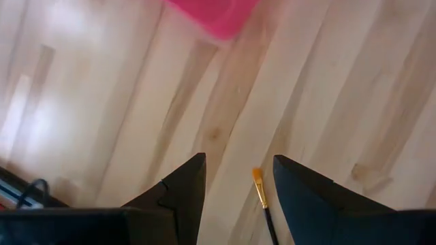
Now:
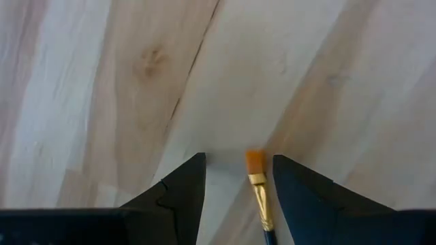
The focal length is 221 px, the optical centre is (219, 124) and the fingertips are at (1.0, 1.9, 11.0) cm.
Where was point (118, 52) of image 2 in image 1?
[204, 131]
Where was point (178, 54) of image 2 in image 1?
[225, 129]
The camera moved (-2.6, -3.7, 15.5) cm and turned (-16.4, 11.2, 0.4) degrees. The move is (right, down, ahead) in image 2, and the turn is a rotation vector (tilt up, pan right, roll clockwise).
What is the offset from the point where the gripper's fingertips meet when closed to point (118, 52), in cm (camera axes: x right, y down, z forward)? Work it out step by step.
Same point in image 1: (204, 131)
Lens distortion: small
Without the rotation = (204, 131) rotated by (16.4, -11.2, -0.4) degrees = (158, 66)
Shift in x = 158 - 118 = 40 px
Pixels from centre = 158 - 219 = -61 px
Depth = (focal length * move right - pixels from centre * move ahead) / shift = (221 * (-2.6) - (-61) * 15.5) / 40 = (-574.6 - (-945.5)) / 40 = 370.9 / 40 = 9.3 cm
Right of the camera = (x - centre x) * depth / focal length = (118 - 219) * 9.3 / 221 = -4.3 cm
Down from the camera = (y - centre y) * depth / focal length = (52 - 124) * 9.3 / 221 = -3.0 cm
Offset = (right, down, depth) - fingertips = (-4.3, -3.0, 9.3) - (1.0, 1.9, 11.0) = (-5.3, -4.9, -1.7) cm
If I closed now, would that point be between the fingertips? no
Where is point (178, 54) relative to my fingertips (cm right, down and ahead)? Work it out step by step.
Same point in image 1: (225, 129)
Lens distortion: small, but the shift is too small to rely on once the turn is undone
Depth by eye ≈ 9.6 cm
Right of the camera = (x - centre x) * depth / focal length = (178 - 219) * 9.6 / 221 = -1.8 cm
Down from the camera = (y - centre y) * depth / focal length = (54 - 124) * 9.6 / 221 = -3.0 cm
Offset = (right, down, depth) - fingertips = (-1.8, -3.0, 9.6) - (1.0, 1.9, 11.0) = (-2.8, -4.9, -1.4) cm
If I closed now, would that point be between the fingertips? no
